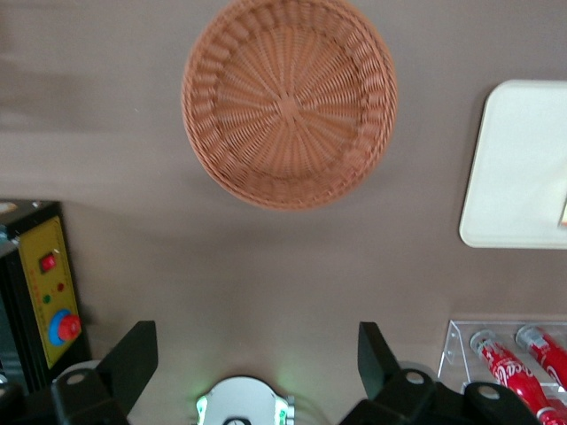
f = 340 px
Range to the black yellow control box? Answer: 20.6 inches
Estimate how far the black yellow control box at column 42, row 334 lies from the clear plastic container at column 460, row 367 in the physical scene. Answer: 29.6 inches
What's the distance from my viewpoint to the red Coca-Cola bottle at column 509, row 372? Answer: 21.8 inches
